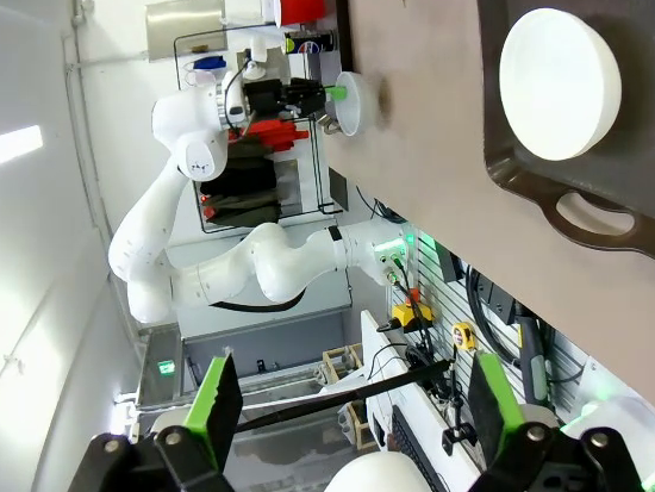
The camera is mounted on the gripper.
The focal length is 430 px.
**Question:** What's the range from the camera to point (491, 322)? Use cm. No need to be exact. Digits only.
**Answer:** 77

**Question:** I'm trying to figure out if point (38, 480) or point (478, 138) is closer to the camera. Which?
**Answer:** point (478, 138)

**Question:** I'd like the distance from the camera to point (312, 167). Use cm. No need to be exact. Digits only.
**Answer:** 427

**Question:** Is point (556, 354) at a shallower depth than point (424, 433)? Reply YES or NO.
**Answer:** YES

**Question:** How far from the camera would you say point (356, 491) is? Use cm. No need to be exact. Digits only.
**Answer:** 40

